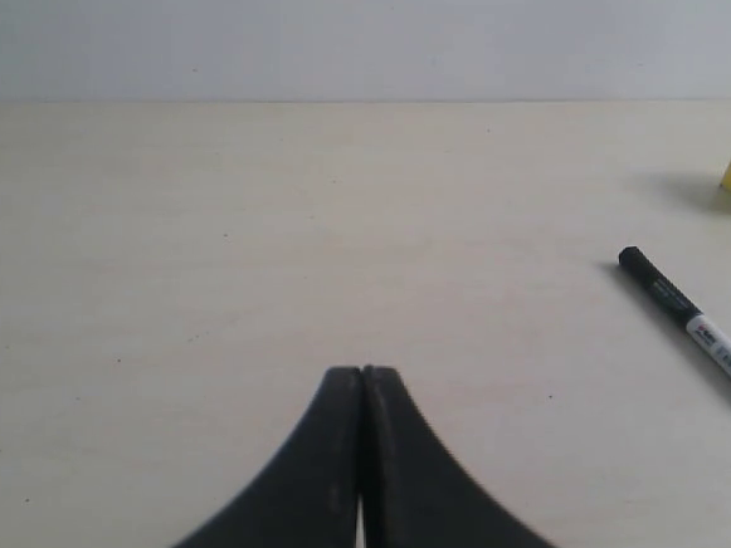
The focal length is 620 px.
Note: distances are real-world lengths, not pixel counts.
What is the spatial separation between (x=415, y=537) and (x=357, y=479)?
0.034 meters

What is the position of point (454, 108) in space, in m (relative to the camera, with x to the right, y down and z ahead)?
(0.098, -0.182, 0.676)

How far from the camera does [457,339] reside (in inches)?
15.20

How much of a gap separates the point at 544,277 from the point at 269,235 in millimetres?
202

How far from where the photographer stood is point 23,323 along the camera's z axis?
0.374 metres

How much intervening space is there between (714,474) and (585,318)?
11.9 centimetres

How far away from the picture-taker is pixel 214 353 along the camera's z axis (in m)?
0.364

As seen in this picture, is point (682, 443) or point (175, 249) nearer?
point (682, 443)

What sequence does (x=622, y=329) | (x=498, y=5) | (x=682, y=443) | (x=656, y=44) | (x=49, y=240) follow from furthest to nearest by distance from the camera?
(x=656, y=44), (x=498, y=5), (x=49, y=240), (x=622, y=329), (x=682, y=443)

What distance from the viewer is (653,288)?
16.80 inches

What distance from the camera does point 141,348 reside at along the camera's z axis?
36.4 cm

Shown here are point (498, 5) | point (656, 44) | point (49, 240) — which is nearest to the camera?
point (49, 240)

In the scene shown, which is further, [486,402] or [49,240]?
[49,240]

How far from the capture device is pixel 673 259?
47.1 centimetres

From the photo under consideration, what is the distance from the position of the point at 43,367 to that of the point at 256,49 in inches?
15.50

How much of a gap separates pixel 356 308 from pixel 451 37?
1.217ft

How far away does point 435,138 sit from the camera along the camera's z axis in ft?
2.012

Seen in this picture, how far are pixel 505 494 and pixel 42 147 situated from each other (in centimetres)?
48.1

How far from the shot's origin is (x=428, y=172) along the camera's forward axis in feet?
1.824

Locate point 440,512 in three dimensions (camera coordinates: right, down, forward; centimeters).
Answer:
(0.9, 2.7, 7.2)

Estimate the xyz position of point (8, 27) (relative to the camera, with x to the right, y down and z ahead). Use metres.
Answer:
(-0.333, -0.230, 0.571)

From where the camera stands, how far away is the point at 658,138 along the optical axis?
2.110 ft

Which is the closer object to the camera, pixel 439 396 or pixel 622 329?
pixel 439 396
